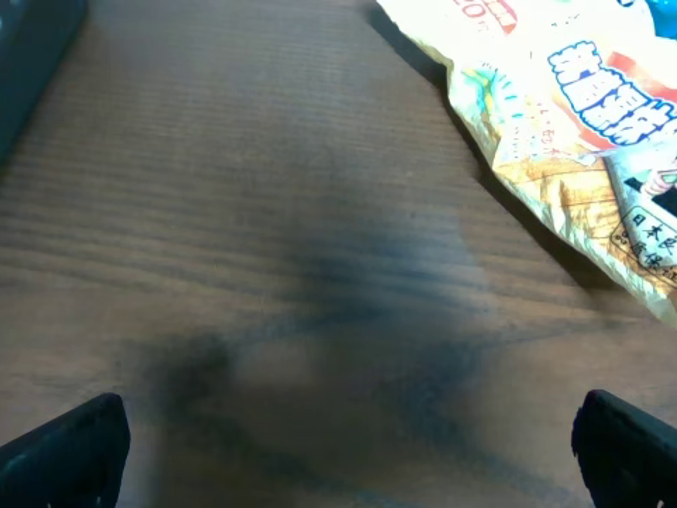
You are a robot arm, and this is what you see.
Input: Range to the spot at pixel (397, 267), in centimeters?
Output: 18.6 cm.
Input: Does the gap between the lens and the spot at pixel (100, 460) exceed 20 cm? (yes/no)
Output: No.
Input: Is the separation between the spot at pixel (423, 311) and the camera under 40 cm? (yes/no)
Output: Yes.
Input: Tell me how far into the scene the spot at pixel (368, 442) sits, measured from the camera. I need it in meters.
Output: 0.156 m.
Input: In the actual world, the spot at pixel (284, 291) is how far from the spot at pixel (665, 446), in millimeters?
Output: 132 mm.
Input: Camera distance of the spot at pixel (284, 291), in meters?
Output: 0.178 m.
